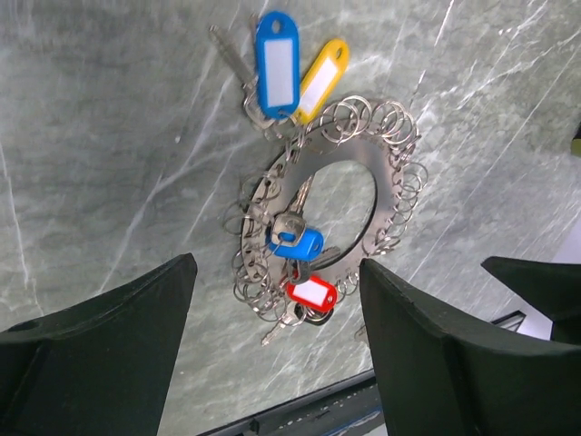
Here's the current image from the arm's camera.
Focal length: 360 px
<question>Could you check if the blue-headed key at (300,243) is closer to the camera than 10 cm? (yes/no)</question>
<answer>no</answer>
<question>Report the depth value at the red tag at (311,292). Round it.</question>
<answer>26 cm</answer>
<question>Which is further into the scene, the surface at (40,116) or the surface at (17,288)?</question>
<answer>the surface at (17,288)</answer>
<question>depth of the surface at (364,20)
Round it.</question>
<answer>19 cm</answer>
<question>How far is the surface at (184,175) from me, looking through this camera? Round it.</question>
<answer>18 cm</answer>
